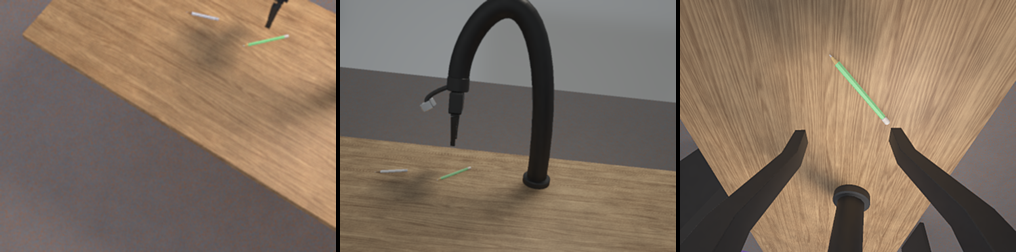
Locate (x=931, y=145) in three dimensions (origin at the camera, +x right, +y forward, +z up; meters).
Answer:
(0.143, 0.259, -0.033)

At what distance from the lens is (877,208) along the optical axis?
1.262ft

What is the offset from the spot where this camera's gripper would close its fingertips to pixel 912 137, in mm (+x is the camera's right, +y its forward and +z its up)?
(109, 133, -12)

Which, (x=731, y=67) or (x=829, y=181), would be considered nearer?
(x=731, y=67)

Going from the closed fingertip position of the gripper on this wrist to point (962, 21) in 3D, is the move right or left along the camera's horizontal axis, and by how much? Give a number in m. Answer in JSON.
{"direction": "right", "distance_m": 0.125}

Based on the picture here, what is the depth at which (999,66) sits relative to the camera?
0.601ft

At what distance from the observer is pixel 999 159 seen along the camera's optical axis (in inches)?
48.12

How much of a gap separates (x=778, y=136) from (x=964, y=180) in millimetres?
1722

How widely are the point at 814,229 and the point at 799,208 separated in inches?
4.93

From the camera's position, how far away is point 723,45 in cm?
21.5

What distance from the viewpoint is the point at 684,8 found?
0.196 metres

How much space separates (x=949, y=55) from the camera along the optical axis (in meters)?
0.184

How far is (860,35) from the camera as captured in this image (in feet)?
0.609

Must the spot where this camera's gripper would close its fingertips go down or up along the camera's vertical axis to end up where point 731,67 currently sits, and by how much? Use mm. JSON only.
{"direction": "up", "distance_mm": 98}

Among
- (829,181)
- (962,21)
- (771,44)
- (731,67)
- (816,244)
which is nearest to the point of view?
(962,21)

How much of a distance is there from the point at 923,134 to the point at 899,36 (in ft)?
0.500

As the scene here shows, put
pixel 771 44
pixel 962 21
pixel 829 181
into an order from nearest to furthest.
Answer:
pixel 962 21 < pixel 771 44 < pixel 829 181

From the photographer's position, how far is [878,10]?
170 mm

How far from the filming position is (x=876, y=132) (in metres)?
0.260

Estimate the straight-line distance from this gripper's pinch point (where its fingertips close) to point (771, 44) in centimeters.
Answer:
18.0

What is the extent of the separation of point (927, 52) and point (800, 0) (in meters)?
0.163

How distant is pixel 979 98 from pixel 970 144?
0.272 feet

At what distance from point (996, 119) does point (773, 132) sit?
4.601 feet

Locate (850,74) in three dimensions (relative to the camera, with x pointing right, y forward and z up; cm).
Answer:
(0.3, 20.8, 7.1)

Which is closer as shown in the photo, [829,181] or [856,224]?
[856,224]

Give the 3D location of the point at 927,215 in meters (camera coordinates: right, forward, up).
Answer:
(0.943, 1.780, -1.059)

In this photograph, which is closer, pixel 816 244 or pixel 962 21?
pixel 962 21
